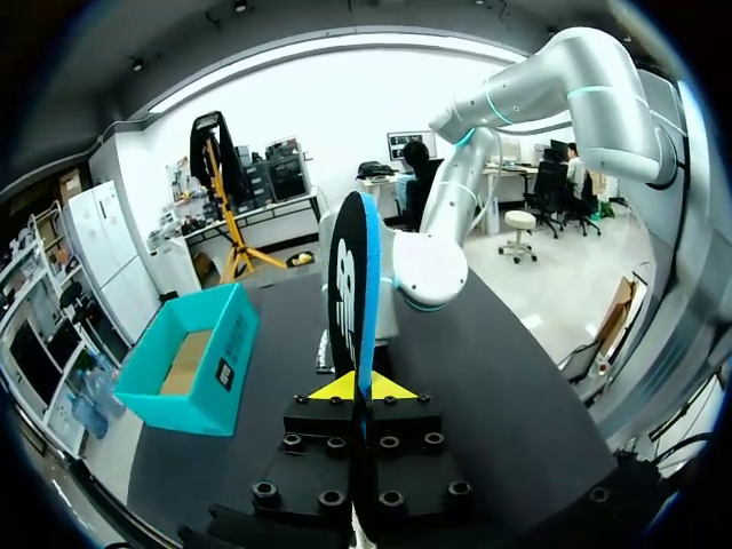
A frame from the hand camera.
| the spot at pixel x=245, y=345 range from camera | 0.5 meters |
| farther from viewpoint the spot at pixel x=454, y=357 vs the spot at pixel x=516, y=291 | The spot at pixel x=516, y=291 |
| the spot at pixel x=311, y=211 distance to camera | 2.9 meters |
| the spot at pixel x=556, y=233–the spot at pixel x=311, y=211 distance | 3.2 meters |
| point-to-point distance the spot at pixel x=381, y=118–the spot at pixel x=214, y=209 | 2.2 meters |
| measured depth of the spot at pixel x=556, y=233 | 2.3 meters |
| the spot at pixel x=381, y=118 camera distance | 2.4 meters |
